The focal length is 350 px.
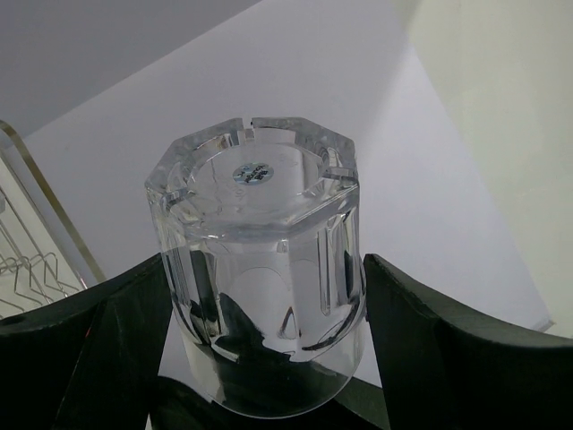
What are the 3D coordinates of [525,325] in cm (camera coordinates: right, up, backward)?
(58.3, -26.3, -84.2)

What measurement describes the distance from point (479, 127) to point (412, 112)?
19.2 centimetres

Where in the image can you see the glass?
(260, 225)

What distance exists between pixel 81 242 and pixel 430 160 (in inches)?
30.79

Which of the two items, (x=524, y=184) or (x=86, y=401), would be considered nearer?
(x=86, y=401)

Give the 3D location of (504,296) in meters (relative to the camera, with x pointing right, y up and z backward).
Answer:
(0.526, -0.189, -0.832)

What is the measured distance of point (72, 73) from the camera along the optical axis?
616mm

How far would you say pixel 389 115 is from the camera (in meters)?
0.773

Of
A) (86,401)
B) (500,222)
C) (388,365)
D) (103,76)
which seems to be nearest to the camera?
(86,401)

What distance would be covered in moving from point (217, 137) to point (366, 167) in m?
0.690

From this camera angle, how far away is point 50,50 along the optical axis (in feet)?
1.759

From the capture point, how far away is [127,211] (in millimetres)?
740

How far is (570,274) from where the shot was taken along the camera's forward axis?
2.853 ft

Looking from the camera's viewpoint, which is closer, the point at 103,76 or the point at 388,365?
the point at 388,365

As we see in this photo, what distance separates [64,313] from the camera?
0.080m

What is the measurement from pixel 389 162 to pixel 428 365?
745mm

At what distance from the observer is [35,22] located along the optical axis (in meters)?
0.475

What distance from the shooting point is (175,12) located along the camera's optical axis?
619 millimetres
